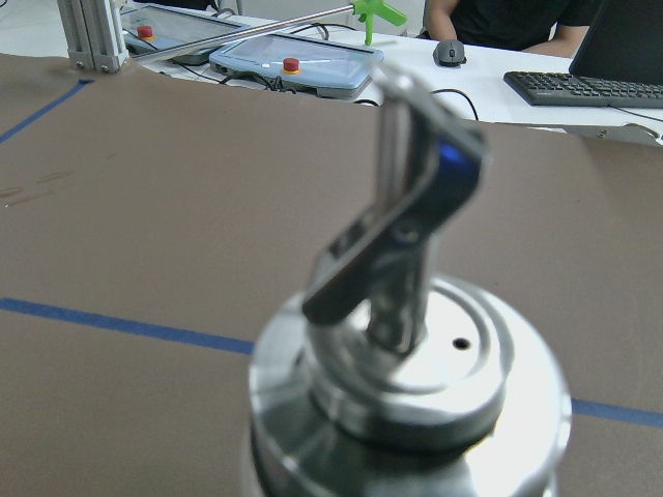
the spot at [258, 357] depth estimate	14 cm.
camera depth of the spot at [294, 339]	15 cm.
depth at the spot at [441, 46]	107 cm.
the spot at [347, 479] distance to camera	11 cm.
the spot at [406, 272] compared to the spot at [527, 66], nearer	The spot at [406, 272].
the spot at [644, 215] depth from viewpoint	46 cm.
